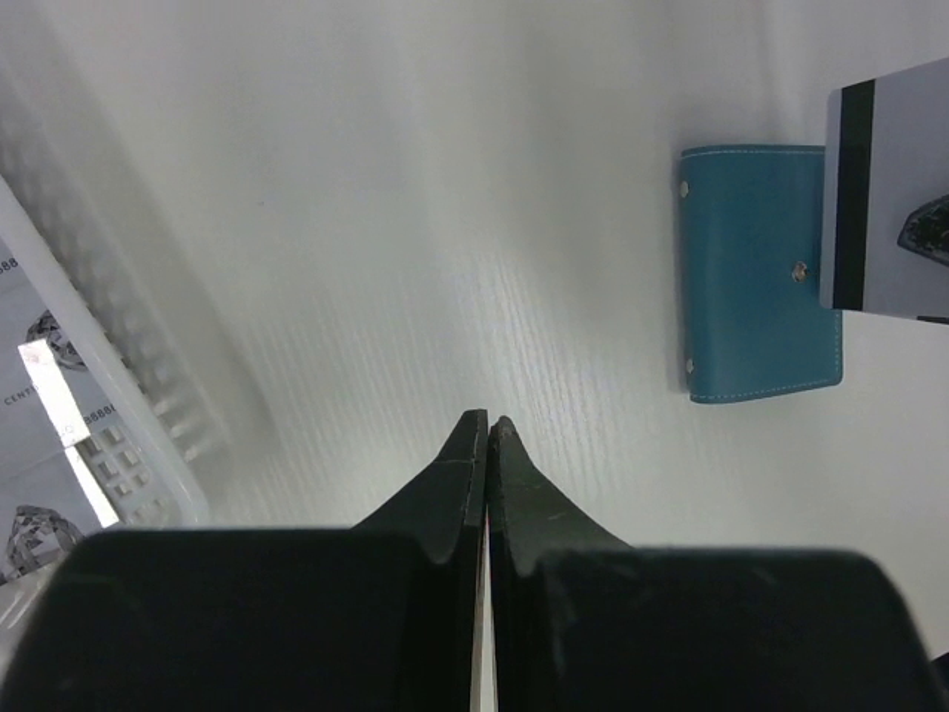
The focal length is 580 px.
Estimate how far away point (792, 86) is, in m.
0.250
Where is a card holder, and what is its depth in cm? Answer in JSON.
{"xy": [762, 337], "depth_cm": 24.1}
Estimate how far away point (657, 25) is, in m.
0.230
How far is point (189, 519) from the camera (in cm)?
19.9
